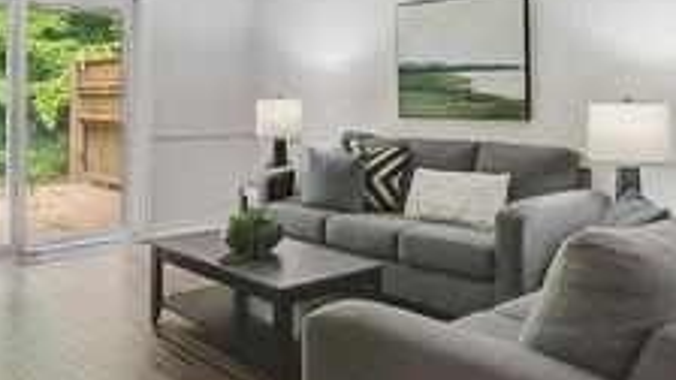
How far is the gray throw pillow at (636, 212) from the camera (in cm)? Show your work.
Edges: (605, 216), (670, 214)
Actual span ≈ 24.9 cm
Span in the image = sqrt((670 - 605)^2 + (216 - 214)^2) = 65 px
Focal length ≈ 670 px
Distance = focal length * actual span / span in the image = 670 * 24.9 / 65 = 256.7 cm
